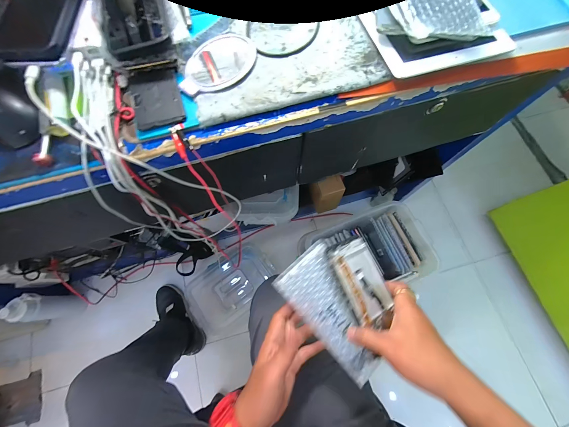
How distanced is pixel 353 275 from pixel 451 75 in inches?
12.45

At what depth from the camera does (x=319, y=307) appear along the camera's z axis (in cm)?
33.9

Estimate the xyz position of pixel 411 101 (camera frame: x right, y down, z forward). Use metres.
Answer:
(0.190, -0.168, 0.365)

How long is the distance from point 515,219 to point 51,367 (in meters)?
1.916

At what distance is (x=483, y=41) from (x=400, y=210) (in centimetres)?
46.6

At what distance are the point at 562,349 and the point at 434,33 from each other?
1275 mm

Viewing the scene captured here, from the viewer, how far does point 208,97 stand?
1.058 feet

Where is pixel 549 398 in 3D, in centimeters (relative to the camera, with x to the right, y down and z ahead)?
(94.9, 66.4, 87.1)

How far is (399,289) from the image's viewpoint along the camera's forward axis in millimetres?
331

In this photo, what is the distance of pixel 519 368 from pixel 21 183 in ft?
4.968

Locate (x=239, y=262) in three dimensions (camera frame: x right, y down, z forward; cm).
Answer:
(-17.3, 19.1, 94.6)

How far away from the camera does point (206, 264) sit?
3.326 feet

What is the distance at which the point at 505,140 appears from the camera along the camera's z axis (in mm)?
1260

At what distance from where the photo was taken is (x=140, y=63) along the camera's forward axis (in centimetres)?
32.9

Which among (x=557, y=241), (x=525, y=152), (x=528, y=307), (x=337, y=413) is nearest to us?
(x=337, y=413)

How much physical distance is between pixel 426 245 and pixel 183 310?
859 millimetres

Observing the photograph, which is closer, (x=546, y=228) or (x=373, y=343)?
(x=373, y=343)

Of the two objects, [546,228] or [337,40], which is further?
[546,228]

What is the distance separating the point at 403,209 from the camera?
0.732 m

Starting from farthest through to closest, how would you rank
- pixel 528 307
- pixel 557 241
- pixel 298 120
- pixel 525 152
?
pixel 525 152
pixel 528 307
pixel 557 241
pixel 298 120

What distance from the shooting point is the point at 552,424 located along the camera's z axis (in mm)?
858

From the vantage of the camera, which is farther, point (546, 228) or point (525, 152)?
point (525, 152)

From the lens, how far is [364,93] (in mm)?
338
